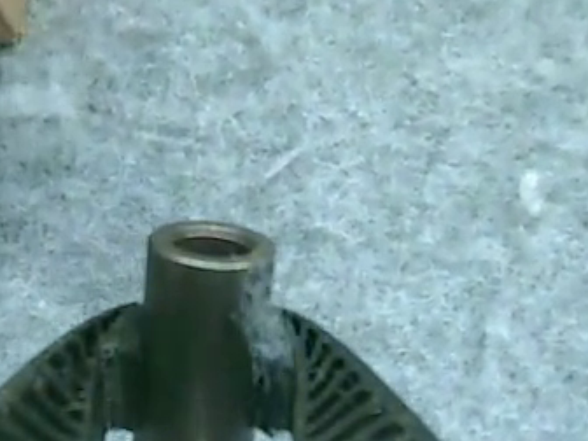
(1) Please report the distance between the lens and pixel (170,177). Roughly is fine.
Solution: Around 7 in.
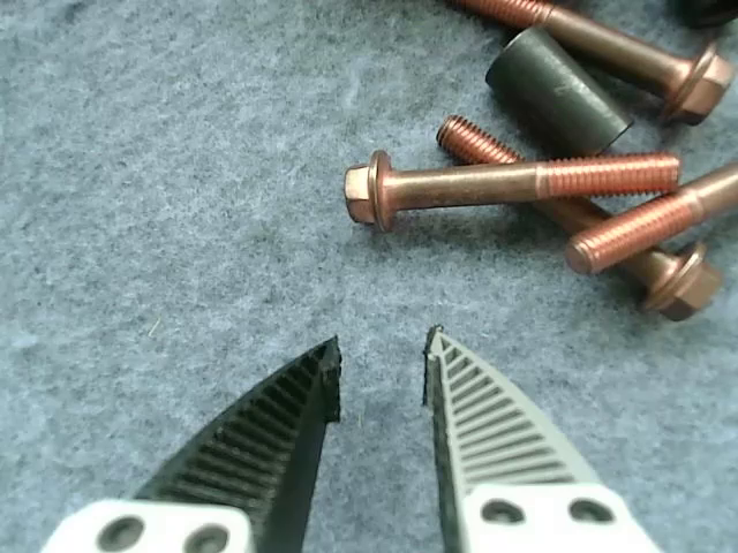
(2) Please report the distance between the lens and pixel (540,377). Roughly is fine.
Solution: Around 5 in.
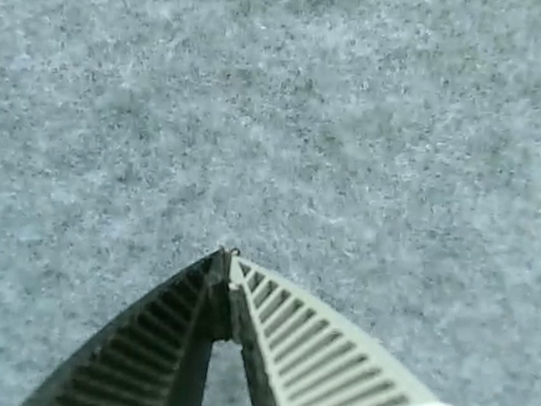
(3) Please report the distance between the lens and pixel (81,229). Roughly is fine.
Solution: Around 5 in.
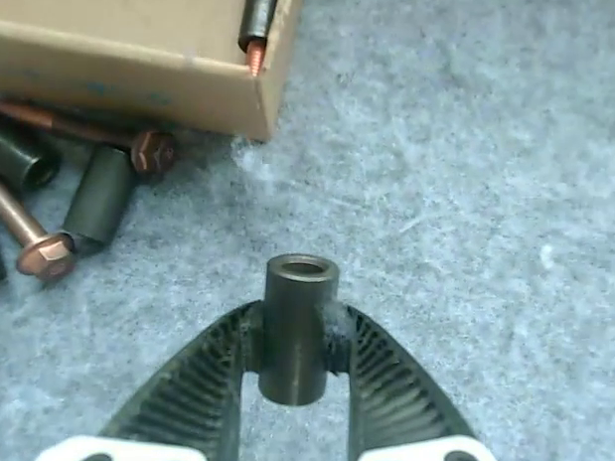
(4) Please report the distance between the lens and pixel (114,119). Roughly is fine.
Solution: Around 7 in.
